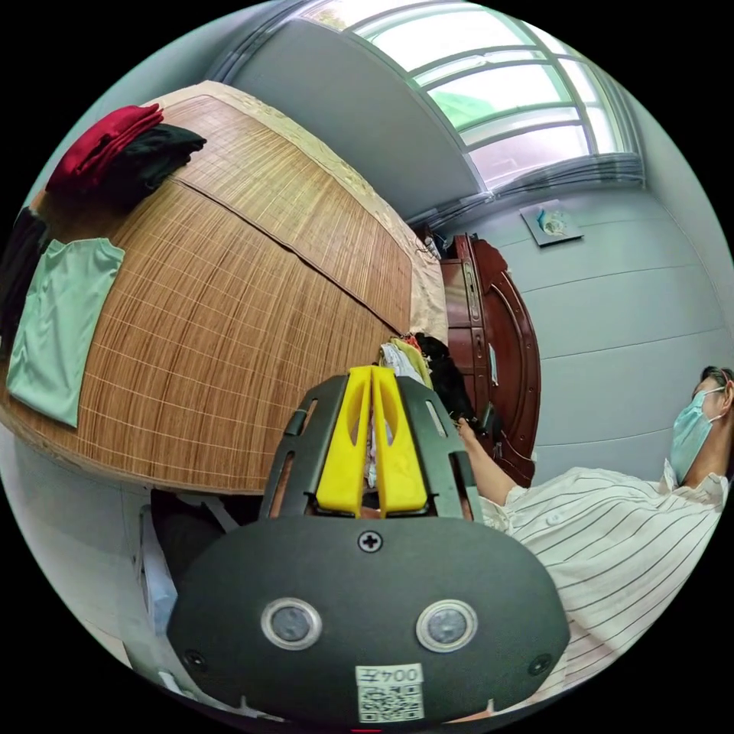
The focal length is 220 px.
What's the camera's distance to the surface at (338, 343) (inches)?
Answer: Maybe 31.2 inches.
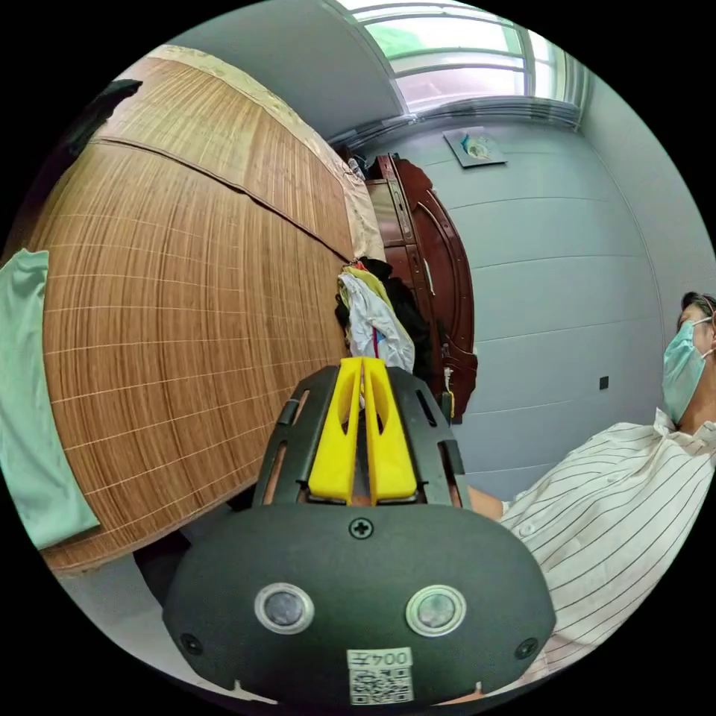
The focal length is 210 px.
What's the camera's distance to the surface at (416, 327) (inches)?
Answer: Maybe 43.3 inches.
